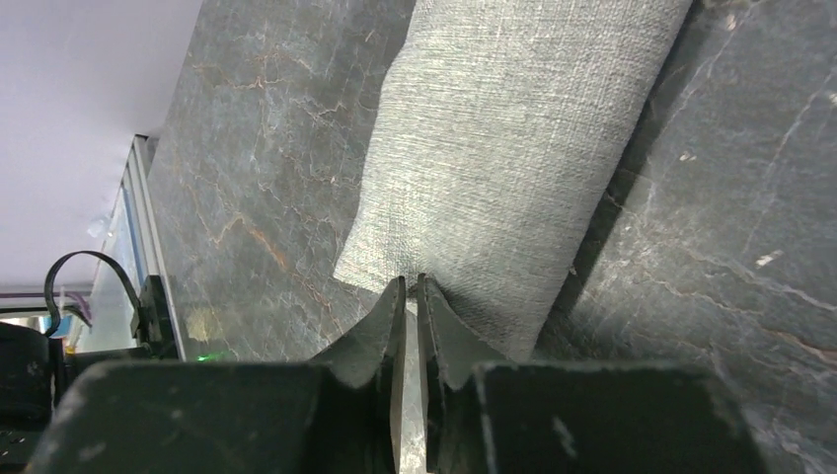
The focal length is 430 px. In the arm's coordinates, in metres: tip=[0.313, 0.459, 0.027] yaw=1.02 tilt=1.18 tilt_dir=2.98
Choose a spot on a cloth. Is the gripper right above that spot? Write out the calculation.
Cloth: at (521, 76)
Going straight down, the gripper lands at: (444, 287)
Offset right in the image ≈ 0.049 m
Offset up in the image ≈ 0.057 m
Image right, in the arm's axes = (cos(yaw), sin(yaw)) = (cos(1.02), sin(1.02)) = (0.523, 0.852)
Image up, in the arm's axes = (-sin(yaw), cos(yaw)) = (-0.852, 0.523)
Move = offset right * image right + offset up * image up = 0.049 * (0.523, 0.852) + 0.057 * (-0.852, 0.523) = (-0.023, 0.072) m
Target = tip + move = (0.313, 0.459) + (-0.023, 0.072) = (0.290, 0.531) m
Distance to move = sqrt((-0.023)^2 + 0.072^2) = 0.076 m
Lined up (within 0.02 m)? 0.076 >= 0.02, so no
